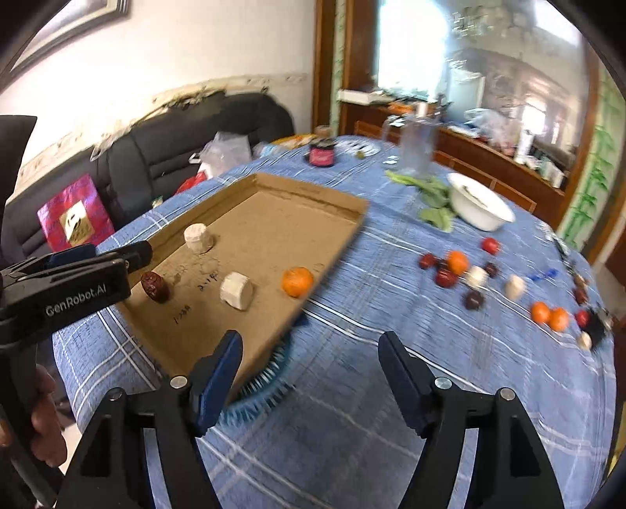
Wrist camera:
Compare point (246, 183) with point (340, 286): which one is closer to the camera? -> point (340, 286)
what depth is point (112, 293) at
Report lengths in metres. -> approx. 0.091 m
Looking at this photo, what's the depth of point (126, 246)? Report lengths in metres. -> approx. 0.124 m
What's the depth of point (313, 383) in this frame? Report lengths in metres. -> approx. 0.185 m
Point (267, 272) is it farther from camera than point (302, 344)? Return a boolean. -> true
